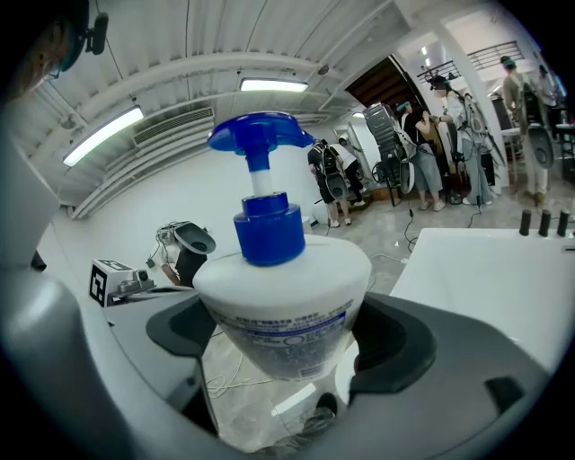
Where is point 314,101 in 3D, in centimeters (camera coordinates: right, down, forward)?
(74.3, -312.4, 268.1)

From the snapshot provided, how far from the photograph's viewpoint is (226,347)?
1007 mm

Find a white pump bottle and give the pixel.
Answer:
[283,305]

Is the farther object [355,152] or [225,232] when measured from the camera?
[355,152]

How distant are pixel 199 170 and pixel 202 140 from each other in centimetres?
54.8

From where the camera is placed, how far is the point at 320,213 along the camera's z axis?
3.139 metres

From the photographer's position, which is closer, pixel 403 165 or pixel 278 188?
pixel 403 165

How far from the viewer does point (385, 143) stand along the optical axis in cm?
220.2

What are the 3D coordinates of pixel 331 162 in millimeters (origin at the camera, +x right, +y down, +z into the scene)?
(749, -1029, 2009)

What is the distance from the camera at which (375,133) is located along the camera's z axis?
227.0cm

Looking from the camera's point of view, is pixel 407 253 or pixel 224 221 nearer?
pixel 407 253

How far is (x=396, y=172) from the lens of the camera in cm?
211.9

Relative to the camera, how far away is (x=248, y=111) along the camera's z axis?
7.482 feet

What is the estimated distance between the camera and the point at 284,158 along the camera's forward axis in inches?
119.61

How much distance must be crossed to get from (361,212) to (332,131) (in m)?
3.001

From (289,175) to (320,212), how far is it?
1.126 m

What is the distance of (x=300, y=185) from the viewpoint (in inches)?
127.00

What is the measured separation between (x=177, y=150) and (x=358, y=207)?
147.96 inches
